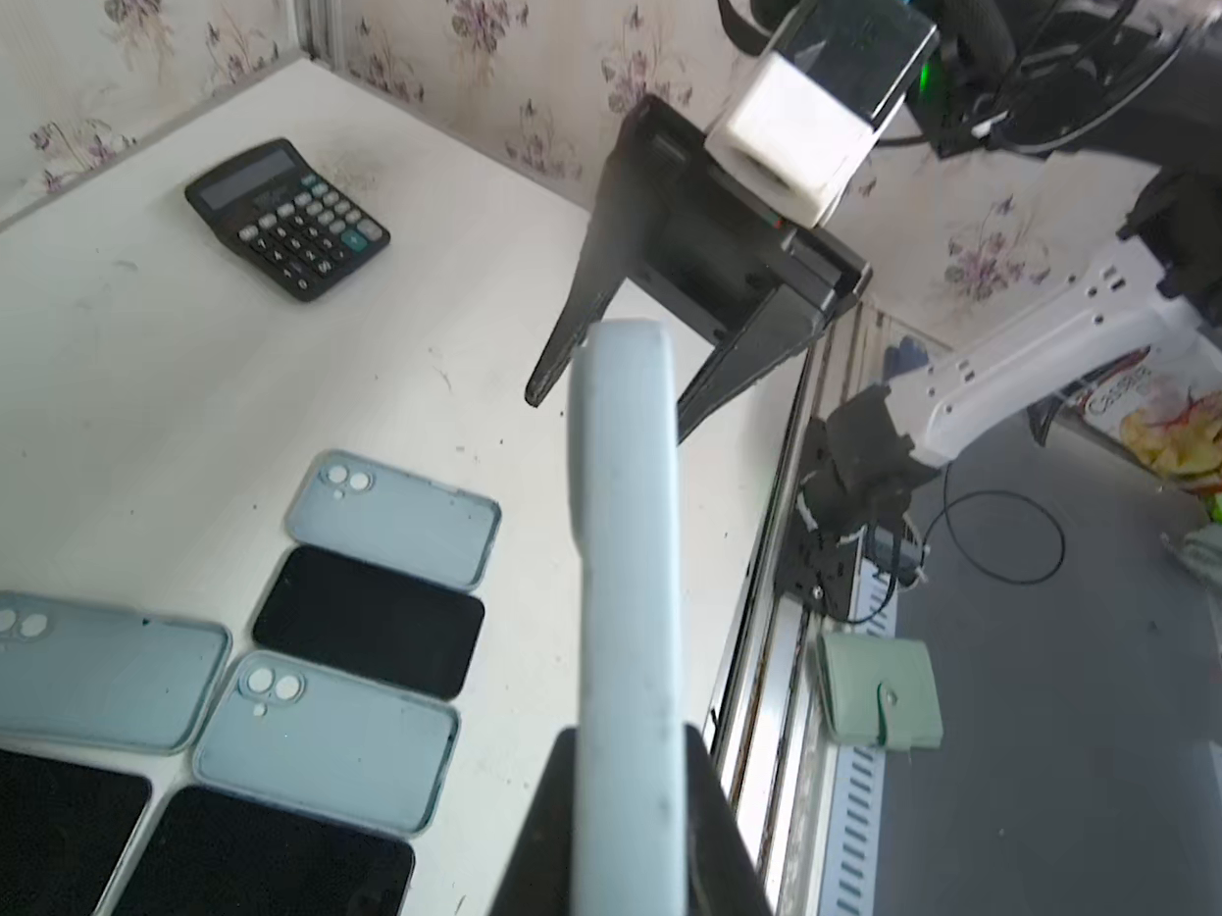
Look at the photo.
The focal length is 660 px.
If the photo were rotated a quarter turn clockwise, would the calculator end up nearer the bottom or top? Top.
If the calculator were pushed directly away from the centre of the photo, which way would it move in the image, right or left? Left.
